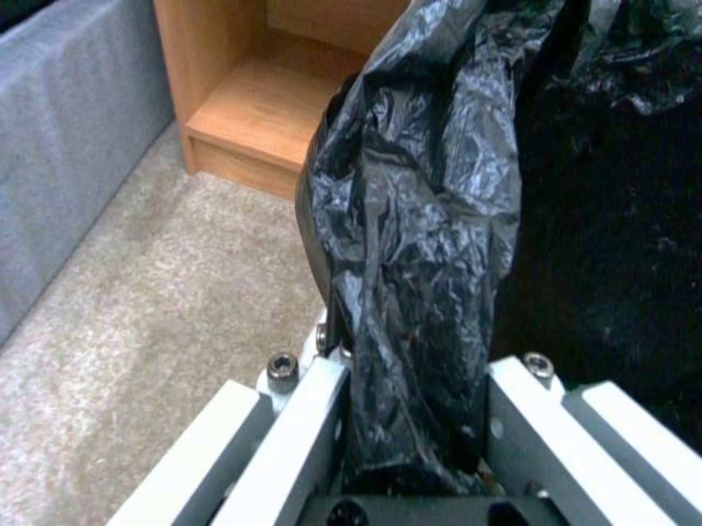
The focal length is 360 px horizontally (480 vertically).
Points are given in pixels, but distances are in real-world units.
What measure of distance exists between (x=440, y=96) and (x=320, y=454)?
86 mm

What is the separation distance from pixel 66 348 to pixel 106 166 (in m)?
0.195

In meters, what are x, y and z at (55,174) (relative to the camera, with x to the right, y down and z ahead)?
(-0.343, -0.075, 0.412)

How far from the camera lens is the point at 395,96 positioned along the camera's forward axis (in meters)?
0.110

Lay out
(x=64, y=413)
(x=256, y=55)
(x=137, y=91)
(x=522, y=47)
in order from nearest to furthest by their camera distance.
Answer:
(x=522, y=47) < (x=64, y=413) < (x=137, y=91) < (x=256, y=55)

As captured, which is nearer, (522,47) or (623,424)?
(623,424)

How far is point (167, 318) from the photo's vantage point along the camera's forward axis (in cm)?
43.7

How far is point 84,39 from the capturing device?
1.379 feet

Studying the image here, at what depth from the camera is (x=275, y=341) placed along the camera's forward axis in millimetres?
440

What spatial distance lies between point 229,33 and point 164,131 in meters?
0.170

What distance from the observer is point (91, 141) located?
0.456 meters

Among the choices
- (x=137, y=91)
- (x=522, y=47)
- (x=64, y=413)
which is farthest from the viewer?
(x=137, y=91)

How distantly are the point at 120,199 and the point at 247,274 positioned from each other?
219mm

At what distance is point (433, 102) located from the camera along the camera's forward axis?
0.112 metres

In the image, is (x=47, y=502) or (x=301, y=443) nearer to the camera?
(x=301, y=443)

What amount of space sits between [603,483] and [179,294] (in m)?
0.473

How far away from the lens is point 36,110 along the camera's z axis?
37.5cm

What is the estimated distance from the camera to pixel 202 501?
70 mm

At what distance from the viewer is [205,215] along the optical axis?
1.743 feet

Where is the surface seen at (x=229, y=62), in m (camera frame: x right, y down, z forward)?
(-0.206, -0.254, 0.610)

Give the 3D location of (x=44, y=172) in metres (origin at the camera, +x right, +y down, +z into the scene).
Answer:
(-0.342, -0.073, 0.395)

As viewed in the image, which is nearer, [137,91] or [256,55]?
[137,91]

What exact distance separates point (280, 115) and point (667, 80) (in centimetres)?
50.0
